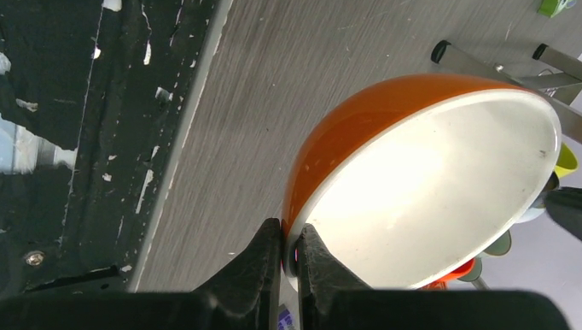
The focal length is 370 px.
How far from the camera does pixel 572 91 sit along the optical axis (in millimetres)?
515

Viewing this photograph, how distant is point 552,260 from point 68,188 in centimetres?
81.5

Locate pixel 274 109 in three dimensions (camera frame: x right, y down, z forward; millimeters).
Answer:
(-13, -44, 302)

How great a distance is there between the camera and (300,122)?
0.330 metres

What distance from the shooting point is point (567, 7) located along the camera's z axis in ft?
1.524

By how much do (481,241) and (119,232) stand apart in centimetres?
24.9

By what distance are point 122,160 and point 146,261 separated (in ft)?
0.382

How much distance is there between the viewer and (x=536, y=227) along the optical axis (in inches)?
28.28

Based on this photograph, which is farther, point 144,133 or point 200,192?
point 200,192

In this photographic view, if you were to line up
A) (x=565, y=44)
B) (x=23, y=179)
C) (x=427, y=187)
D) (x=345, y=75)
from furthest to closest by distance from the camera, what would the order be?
(x=565, y=44) → (x=345, y=75) → (x=23, y=179) → (x=427, y=187)

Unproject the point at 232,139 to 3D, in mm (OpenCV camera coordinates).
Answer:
(-46, -20, 295)

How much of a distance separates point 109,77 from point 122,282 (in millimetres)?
185

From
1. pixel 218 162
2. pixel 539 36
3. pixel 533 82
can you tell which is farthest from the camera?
pixel 539 36

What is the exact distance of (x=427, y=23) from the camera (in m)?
0.350

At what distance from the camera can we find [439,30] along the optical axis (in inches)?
14.45

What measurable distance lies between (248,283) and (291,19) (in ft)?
0.719

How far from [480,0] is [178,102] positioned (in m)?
0.321

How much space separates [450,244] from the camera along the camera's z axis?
184mm

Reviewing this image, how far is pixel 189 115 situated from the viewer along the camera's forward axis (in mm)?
258

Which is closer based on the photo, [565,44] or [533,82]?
[533,82]

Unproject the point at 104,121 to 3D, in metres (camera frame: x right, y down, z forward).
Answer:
(-0.112, -0.026, 0.223)

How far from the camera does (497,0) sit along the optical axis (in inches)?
15.57

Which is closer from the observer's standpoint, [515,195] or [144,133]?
[515,195]
